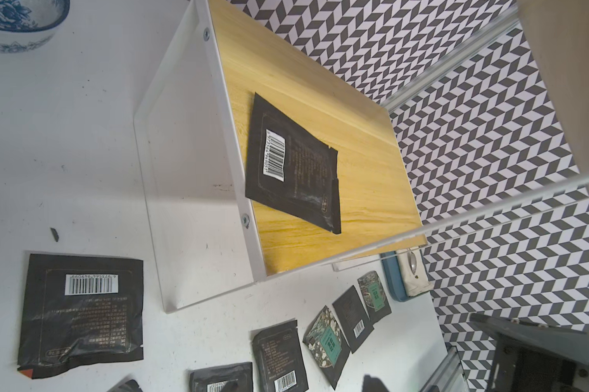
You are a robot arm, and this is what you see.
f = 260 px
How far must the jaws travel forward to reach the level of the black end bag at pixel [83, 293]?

12 centimetres

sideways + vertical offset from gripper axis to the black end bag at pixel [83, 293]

left 18 centimetres; down 6 centimetres

